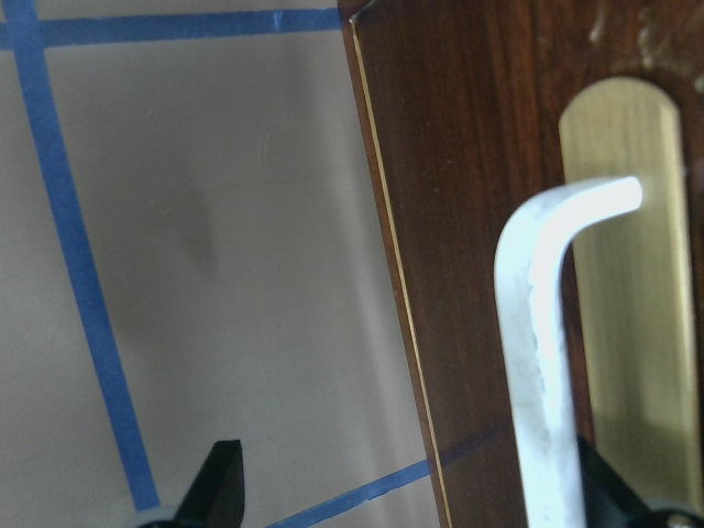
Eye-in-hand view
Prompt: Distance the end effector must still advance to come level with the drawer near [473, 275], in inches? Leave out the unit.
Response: 1.7

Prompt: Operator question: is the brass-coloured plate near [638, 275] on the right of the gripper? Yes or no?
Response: yes

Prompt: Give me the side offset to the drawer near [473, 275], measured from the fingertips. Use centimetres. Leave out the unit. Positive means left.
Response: -3.3

